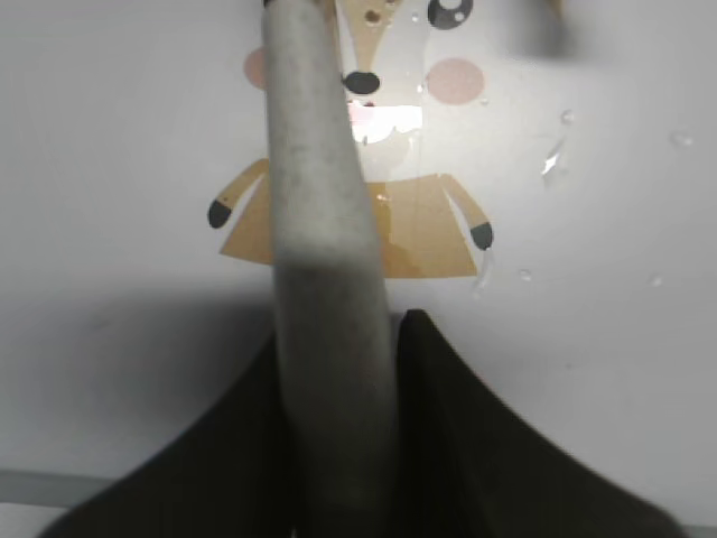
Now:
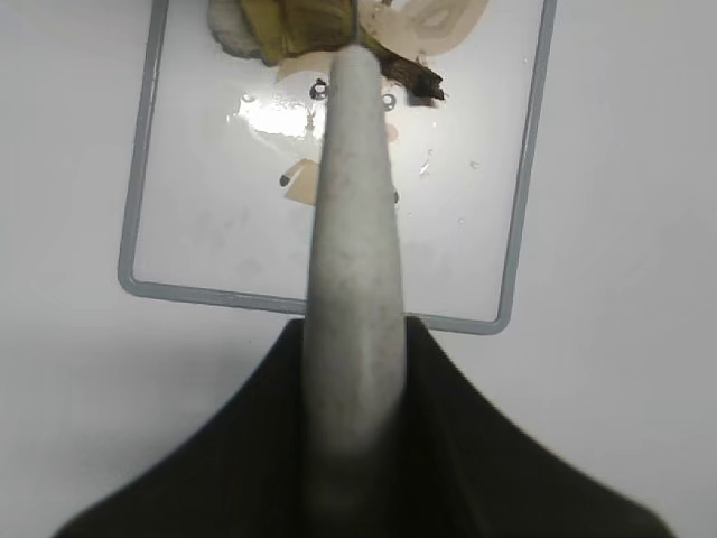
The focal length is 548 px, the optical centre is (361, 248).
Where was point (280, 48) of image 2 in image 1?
out of view
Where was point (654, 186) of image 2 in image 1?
out of view
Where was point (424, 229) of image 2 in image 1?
[562, 312]
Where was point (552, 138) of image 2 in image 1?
out of view
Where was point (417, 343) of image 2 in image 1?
on the gripper
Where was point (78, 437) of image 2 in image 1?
out of view
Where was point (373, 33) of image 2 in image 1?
out of view
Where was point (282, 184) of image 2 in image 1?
[215, 225]
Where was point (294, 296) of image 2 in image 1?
hidden
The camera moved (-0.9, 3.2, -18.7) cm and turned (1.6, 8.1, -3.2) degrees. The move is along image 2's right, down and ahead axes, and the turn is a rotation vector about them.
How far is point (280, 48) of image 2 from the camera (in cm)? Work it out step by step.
Match in image 1: out of view, so can't triangulate
Depth ≈ 30.1 cm
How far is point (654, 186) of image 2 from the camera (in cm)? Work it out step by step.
Match in image 1: out of view, so can't triangulate
Depth ≈ 34.0 cm
